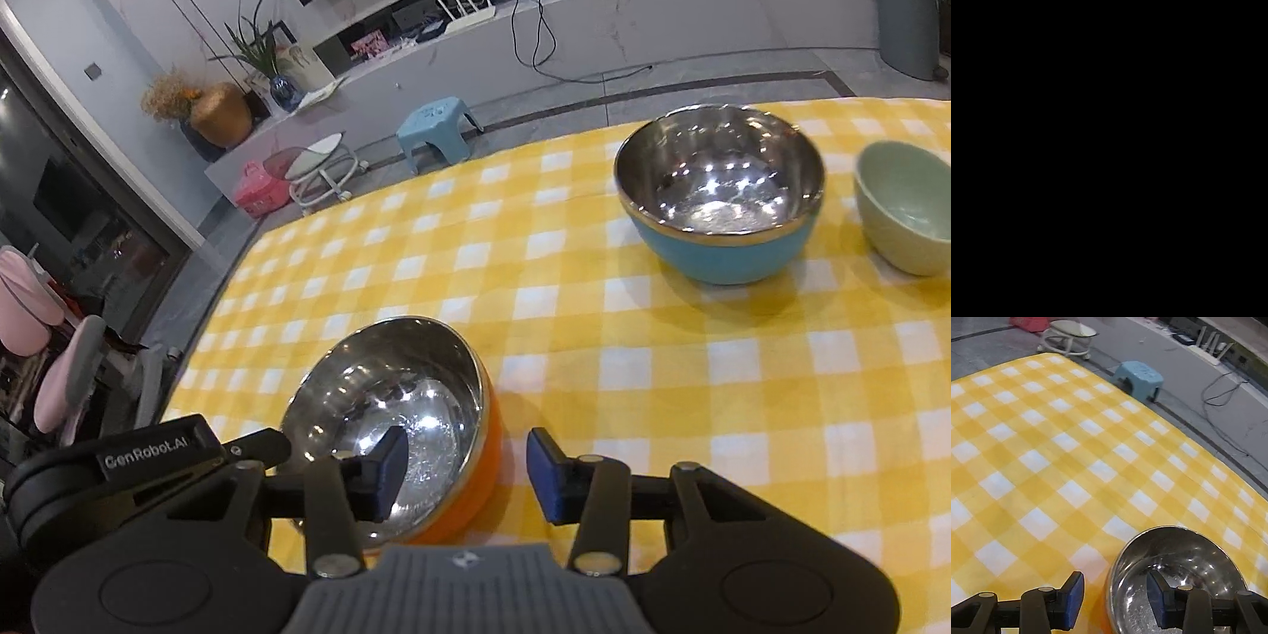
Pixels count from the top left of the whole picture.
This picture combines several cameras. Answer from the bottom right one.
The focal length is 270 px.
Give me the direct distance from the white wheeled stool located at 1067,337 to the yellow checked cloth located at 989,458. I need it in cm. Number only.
123.8
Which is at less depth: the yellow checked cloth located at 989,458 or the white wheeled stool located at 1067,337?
yellow checked cloth
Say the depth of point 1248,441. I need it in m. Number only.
1.401
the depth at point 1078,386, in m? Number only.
0.448
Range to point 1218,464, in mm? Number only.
443
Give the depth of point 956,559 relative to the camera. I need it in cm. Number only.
19.9
